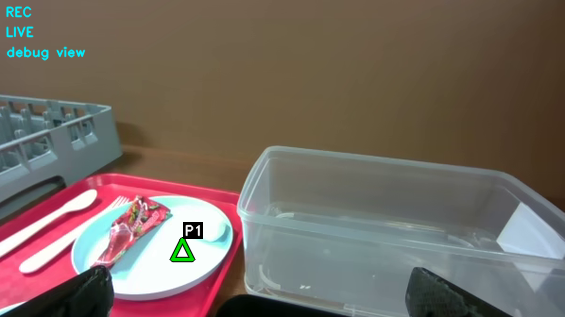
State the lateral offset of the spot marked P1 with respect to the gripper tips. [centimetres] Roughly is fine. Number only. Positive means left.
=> 10
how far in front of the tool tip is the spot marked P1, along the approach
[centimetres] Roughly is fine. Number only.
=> 23
